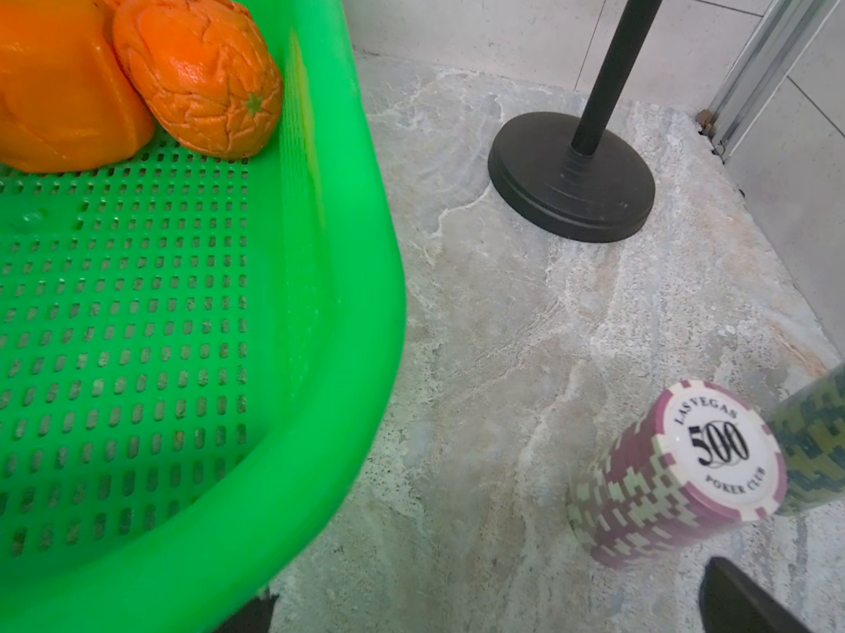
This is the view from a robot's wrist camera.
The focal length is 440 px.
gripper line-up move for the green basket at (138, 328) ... Left: 14.0 cm; up: 0.7 cm
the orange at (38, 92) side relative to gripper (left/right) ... Left
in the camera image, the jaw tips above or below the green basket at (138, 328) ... Below
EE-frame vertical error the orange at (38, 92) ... Up: 8.8 cm
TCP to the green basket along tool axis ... 9.7 cm
